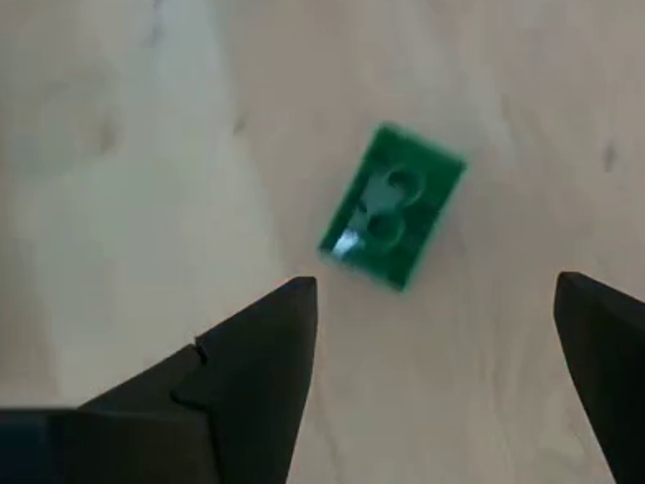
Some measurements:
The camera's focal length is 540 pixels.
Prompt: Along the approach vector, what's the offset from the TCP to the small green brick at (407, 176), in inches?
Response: Looks like 2.7 inches.

